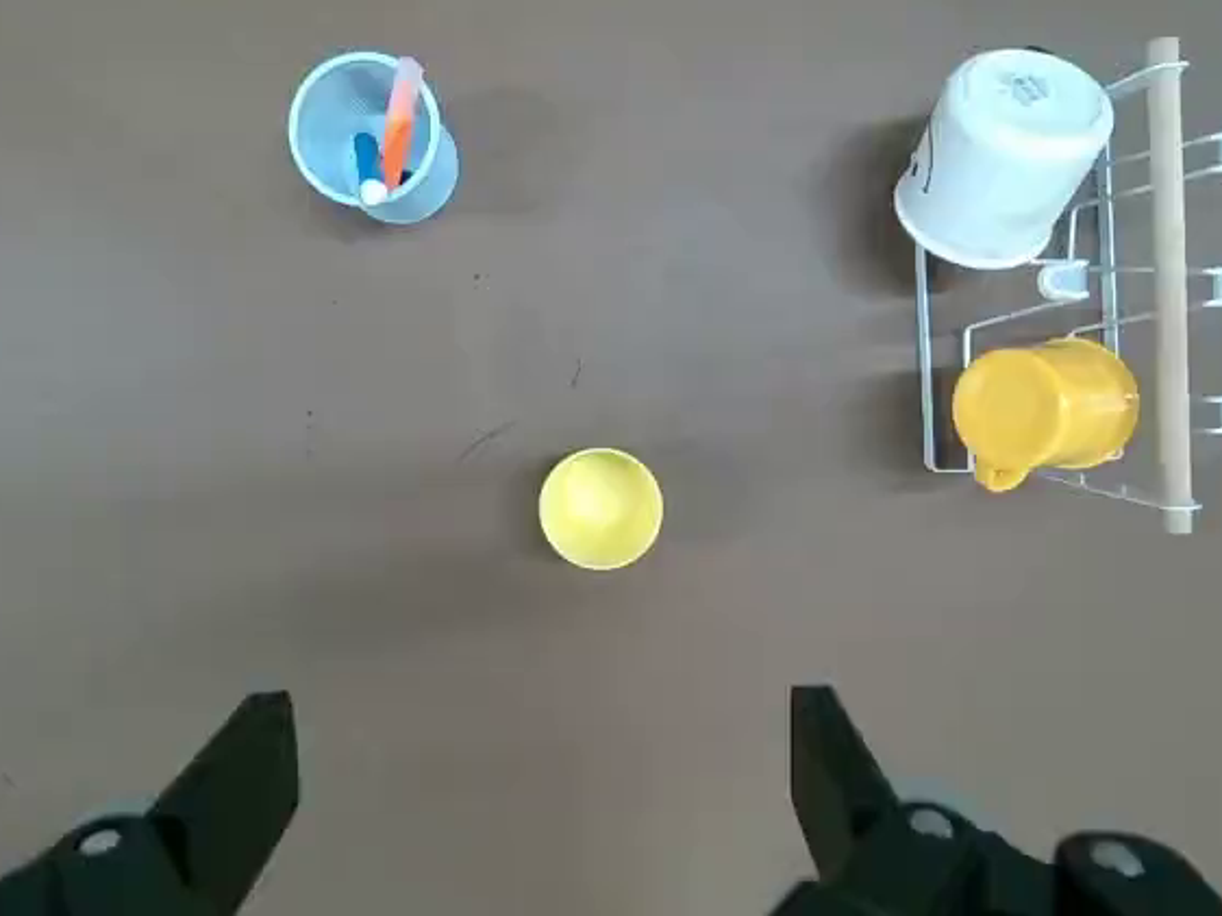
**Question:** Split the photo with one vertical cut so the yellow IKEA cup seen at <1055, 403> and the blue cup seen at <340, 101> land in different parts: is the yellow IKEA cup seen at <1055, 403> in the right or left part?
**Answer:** Right

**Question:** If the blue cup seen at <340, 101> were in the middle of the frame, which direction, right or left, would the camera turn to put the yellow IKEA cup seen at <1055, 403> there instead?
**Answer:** Right

